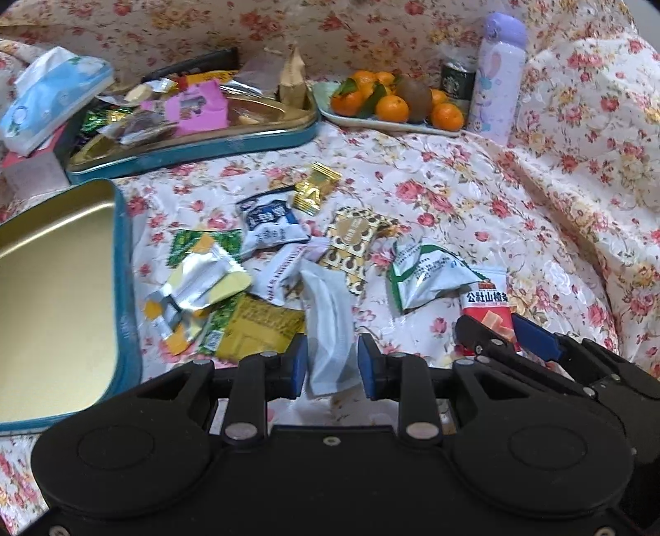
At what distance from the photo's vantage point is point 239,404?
0.229 feet

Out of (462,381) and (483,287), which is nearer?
(462,381)

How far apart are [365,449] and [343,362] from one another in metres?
0.113

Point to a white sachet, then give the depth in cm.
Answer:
(330, 325), 17.3 cm

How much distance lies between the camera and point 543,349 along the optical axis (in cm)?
16.9

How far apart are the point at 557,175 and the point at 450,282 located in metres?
0.261

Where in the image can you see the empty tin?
(54,284)

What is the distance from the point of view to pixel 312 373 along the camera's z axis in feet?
0.515

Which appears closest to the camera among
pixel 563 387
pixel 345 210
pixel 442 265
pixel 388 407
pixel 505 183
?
pixel 563 387

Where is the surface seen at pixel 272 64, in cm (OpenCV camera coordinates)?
(-7.7, -25.9, 32.3)

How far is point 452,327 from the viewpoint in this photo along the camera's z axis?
20.4cm

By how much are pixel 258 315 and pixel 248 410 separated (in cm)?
11.4

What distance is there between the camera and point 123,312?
16.1 centimetres

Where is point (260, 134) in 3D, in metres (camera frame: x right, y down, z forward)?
(-0.071, -0.133, 0.277)

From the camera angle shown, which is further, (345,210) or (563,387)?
(345,210)

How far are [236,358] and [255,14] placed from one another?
0.396m

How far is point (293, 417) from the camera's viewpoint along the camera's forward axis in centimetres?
16.4

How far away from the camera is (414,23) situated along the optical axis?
0.998 feet

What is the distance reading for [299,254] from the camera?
21.0 cm
